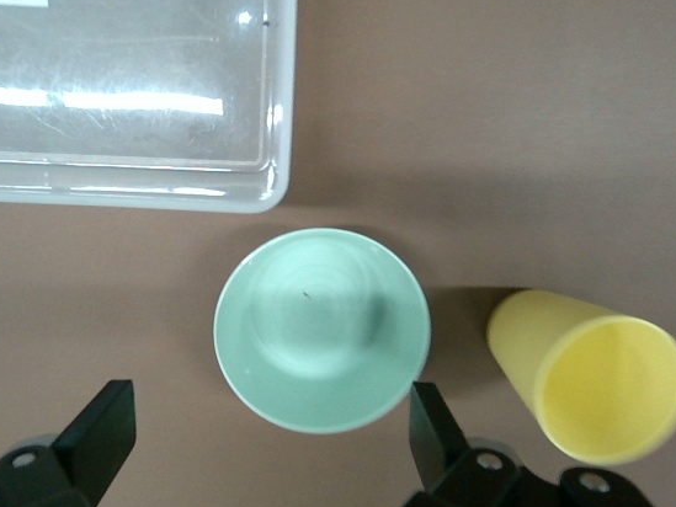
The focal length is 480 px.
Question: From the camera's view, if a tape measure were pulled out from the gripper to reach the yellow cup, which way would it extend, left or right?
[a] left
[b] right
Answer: [b] right

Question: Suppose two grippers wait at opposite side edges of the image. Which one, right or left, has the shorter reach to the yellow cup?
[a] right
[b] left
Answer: [a] right

